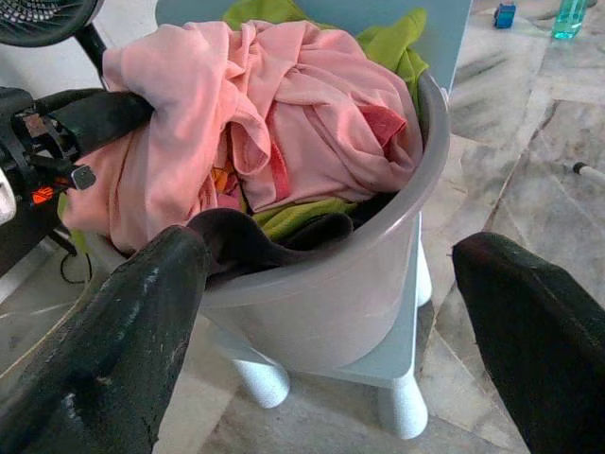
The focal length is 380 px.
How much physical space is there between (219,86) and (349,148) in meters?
0.092

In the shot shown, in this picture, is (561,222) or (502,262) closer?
(502,262)

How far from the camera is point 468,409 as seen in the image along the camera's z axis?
25.63 inches

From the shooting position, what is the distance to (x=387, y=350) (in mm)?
468

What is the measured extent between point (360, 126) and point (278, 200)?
0.248 ft

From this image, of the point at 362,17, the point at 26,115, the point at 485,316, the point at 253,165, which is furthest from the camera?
the point at 362,17

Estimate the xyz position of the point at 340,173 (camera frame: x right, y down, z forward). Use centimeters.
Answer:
(2.5, -3.5, 26.2)

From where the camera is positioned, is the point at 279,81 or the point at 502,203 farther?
the point at 502,203

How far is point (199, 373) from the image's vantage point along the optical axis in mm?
787

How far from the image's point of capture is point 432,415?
2.151 feet

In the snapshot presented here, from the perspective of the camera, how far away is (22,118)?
17.9 centimetres

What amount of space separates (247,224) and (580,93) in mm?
1170

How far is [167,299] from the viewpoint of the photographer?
0.075 meters

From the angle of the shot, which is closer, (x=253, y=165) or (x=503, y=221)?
(x=253, y=165)

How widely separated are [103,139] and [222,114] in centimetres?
7.2

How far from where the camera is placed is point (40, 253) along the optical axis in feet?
3.501

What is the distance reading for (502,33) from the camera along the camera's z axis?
4.035ft

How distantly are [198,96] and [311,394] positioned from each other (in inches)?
25.06

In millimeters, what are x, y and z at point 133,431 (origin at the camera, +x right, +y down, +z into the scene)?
(-29, 35, 64)

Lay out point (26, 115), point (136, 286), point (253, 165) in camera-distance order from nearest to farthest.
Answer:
1. point (136, 286)
2. point (26, 115)
3. point (253, 165)

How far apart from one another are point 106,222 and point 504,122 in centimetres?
103.9

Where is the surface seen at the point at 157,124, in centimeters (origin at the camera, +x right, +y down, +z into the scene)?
(-9.2, -6.2, 23.3)

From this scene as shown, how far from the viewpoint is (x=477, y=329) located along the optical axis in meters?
0.092
